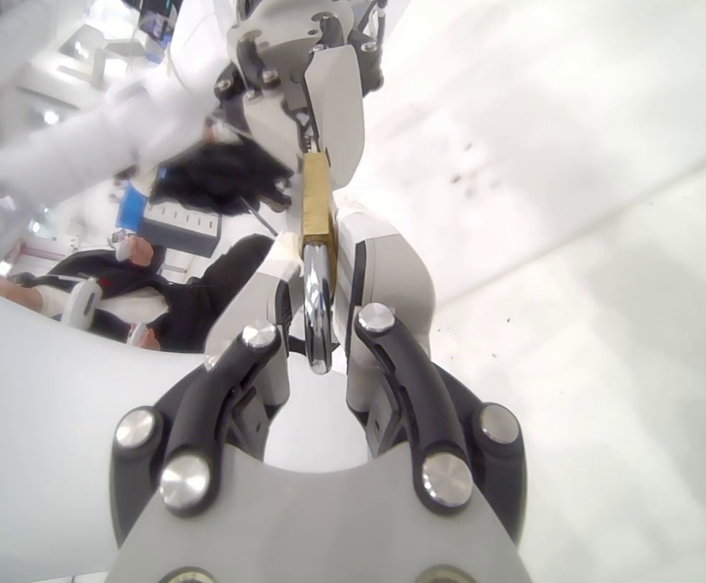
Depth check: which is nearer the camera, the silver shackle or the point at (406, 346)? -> The point at (406, 346)
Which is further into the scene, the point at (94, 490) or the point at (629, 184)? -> The point at (94, 490)
